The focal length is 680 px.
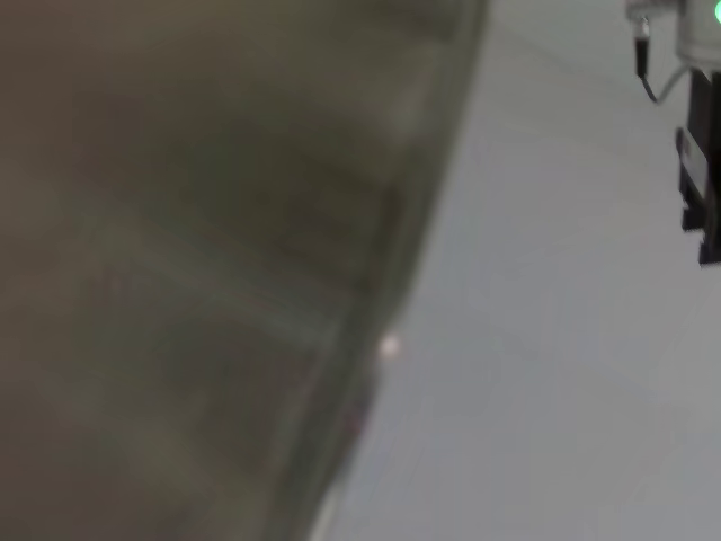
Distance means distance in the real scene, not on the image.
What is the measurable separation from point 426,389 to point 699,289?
16.6 cm

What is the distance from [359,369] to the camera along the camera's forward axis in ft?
1.218

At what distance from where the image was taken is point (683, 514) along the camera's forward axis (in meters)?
0.359

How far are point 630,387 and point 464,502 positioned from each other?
0.110 meters

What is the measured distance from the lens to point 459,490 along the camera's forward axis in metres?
0.365

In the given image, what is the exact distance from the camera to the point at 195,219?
0.375m

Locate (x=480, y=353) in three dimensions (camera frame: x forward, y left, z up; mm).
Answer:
(379, -62, -45)

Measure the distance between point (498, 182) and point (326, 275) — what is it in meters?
0.116

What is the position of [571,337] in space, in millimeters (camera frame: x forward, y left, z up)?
(381, -113, -36)

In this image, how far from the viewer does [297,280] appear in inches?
14.80

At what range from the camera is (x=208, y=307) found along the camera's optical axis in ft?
1.203

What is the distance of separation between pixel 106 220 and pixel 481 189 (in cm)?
20.9

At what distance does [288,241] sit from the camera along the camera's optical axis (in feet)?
1.245

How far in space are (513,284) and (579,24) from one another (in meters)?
0.171

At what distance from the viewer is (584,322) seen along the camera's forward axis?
38.3 centimetres

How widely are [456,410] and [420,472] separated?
0.038m

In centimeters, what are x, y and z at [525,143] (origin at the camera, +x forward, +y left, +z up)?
(40.7, -9.3, 7.6)

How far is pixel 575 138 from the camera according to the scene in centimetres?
41.0
